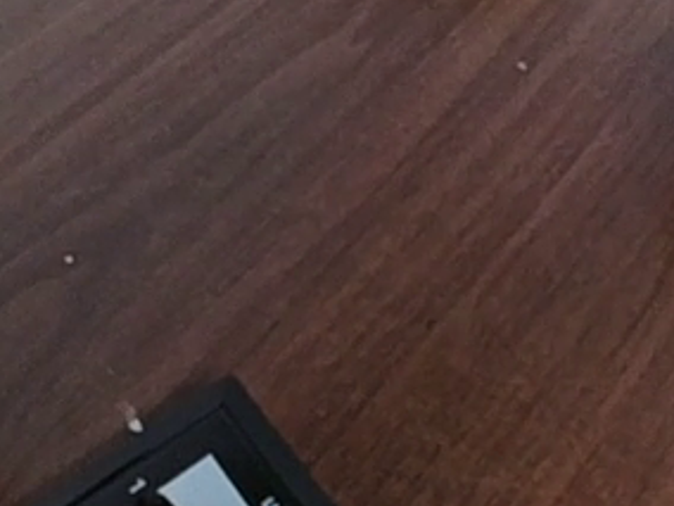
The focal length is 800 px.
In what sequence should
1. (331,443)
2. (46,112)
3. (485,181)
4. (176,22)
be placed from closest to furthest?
(331,443) < (485,181) < (46,112) < (176,22)

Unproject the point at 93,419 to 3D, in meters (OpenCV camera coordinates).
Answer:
(-0.059, 0.038, 0.182)

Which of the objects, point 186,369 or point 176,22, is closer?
point 186,369

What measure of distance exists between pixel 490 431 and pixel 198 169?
110mm

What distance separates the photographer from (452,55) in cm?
25.1

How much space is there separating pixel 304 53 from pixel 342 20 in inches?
0.82

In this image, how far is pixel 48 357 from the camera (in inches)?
7.58

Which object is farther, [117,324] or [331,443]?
[117,324]

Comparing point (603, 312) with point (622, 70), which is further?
point (622, 70)

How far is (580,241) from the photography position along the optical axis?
20.7 cm

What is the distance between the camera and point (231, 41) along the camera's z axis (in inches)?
10.16

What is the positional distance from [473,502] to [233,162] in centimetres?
11.6

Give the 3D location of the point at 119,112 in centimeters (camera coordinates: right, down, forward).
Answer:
(-6.8, -4.4, 24.1)

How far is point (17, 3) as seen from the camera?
281mm

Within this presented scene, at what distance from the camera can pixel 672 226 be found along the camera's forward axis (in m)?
0.209

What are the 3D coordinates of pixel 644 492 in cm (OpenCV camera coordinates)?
(6.9, 5.4, 16.5)

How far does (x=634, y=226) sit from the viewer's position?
20.9cm

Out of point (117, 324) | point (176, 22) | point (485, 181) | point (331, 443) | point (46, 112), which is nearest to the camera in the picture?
point (331, 443)

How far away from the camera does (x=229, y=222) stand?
214 millimetres

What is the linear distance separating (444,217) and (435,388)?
0.167 feet

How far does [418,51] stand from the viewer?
9.94 inches

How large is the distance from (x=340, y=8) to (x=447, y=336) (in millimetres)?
131
